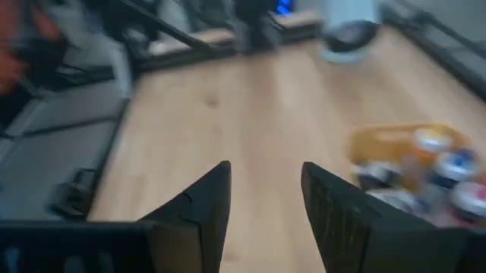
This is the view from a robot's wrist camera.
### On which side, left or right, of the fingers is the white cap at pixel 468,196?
From what I can see, right.

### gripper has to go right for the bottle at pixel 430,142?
yes

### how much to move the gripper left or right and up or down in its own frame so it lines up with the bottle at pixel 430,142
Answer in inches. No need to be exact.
Move 8 inches to the right and 2 inches down.

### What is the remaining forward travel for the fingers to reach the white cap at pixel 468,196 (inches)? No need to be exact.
4 inches or so.

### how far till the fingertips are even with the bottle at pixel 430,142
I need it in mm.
Close to 172 millimeters.

